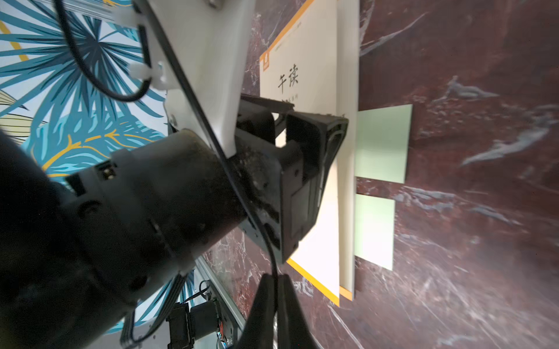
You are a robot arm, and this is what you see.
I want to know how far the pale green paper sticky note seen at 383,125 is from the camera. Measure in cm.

15.2cm.

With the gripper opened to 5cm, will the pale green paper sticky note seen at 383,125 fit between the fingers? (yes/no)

Yes.

